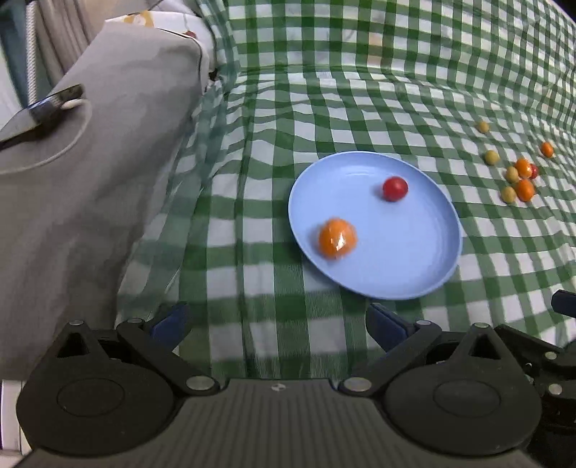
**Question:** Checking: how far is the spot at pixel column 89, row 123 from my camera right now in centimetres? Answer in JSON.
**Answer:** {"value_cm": 18.8}

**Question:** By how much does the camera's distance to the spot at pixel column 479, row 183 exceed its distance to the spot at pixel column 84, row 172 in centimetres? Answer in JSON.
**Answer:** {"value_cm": 14.3}

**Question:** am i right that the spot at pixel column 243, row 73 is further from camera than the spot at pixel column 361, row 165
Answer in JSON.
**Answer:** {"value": true}

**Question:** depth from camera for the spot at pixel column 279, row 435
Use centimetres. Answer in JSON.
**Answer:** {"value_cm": 4.3}

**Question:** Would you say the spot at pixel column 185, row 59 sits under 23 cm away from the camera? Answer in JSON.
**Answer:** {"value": false}

